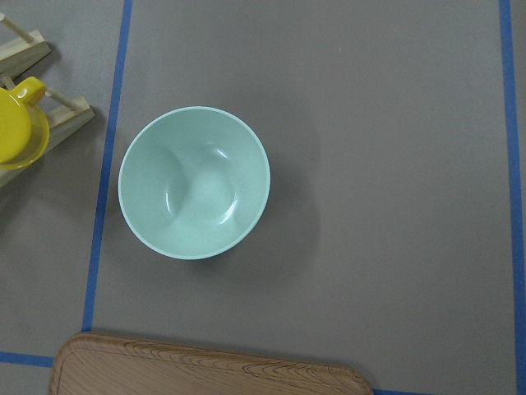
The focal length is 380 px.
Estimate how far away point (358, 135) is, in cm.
37.6
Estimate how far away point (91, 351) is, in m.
0.357
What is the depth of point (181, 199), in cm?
37.7
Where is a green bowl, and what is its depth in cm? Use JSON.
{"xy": [194, 176], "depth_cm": 37.9}
